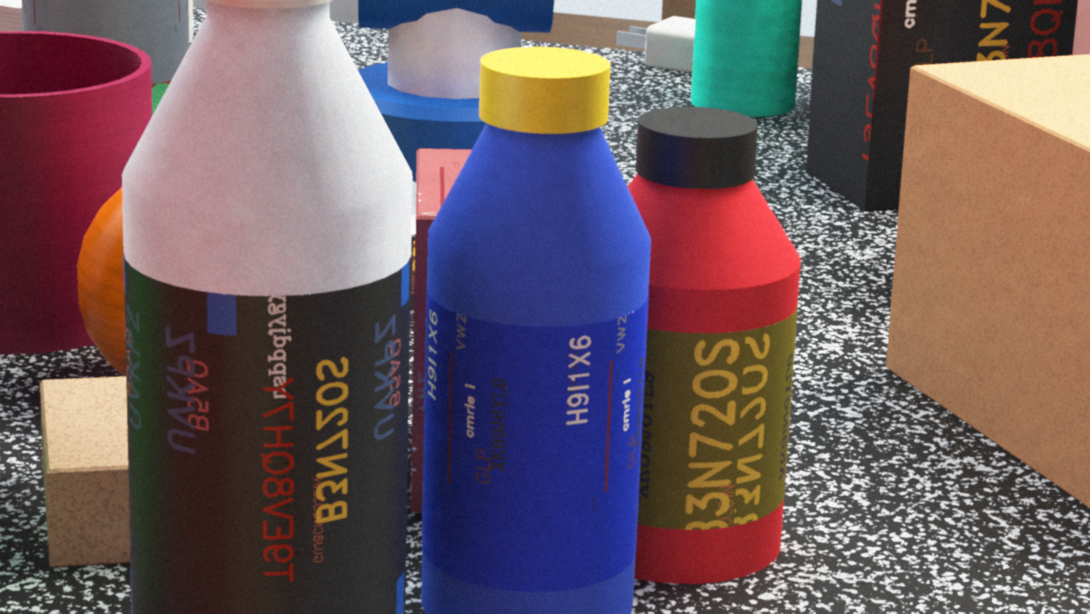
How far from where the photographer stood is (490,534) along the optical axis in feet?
1.946

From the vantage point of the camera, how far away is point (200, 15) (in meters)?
1.236

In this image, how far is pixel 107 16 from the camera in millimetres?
1025

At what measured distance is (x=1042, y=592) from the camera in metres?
0.641

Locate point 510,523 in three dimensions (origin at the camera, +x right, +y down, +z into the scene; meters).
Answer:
(-0.008, 0.051, 0.591)

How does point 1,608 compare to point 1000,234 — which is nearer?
point 1,608

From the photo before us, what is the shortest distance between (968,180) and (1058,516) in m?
0.107

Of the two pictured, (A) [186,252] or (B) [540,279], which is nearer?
(A) [186,252]

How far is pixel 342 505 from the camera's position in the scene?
543 millimetres

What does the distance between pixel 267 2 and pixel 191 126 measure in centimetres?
3.0

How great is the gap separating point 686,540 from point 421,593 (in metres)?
0.068

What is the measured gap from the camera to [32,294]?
0.774 m

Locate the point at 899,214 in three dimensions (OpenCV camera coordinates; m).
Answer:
(0.109, -0.028, 0.775)

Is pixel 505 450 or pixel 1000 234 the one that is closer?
pixel 505 450

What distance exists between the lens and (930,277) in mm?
762

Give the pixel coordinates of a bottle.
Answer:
[712,351]

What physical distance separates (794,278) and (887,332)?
203mm

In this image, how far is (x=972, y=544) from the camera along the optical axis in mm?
668
